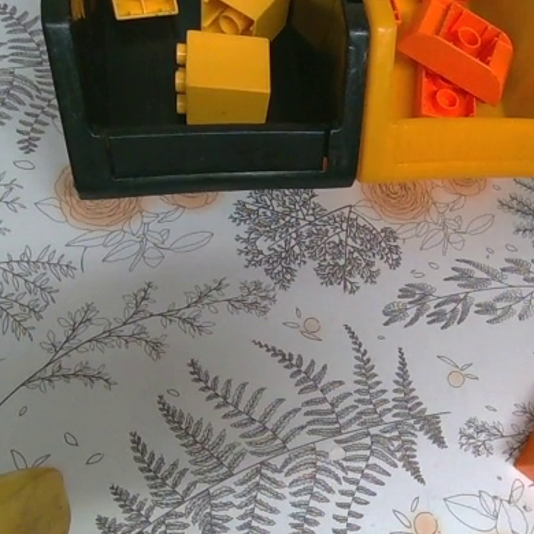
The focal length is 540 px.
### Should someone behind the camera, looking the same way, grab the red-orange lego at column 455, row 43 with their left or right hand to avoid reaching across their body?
Right.

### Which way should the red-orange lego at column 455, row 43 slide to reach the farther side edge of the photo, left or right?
Left.

